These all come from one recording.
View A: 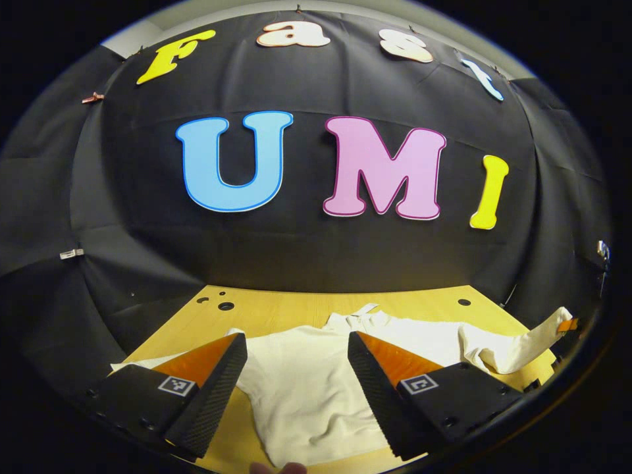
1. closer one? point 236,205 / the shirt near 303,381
shirt near 303,381
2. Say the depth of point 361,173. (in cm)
52.9
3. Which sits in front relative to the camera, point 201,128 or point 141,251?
point 201,128
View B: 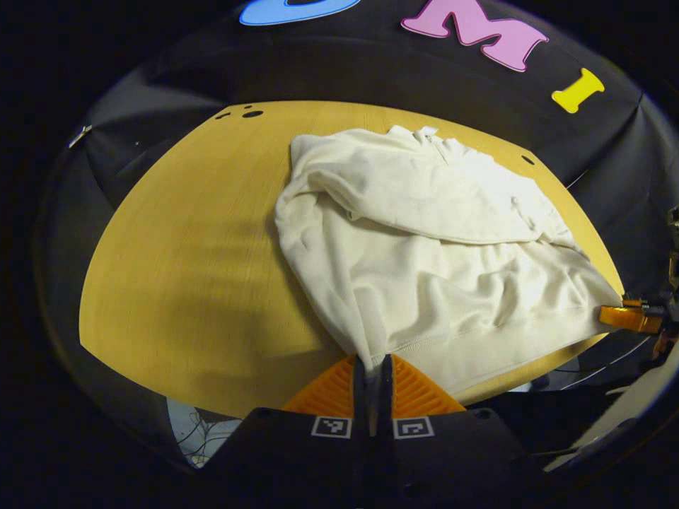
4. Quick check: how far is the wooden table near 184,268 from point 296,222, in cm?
13.8
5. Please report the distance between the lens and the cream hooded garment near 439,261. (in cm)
21.2
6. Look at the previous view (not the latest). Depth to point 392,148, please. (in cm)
49.9
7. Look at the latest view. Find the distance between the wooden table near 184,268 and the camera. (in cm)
20.6
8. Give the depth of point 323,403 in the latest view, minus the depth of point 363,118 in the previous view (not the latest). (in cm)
-39.3
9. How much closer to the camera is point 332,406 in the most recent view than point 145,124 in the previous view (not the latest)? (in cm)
34.4
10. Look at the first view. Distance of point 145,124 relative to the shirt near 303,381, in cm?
92.4
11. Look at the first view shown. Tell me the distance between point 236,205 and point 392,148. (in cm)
46.6
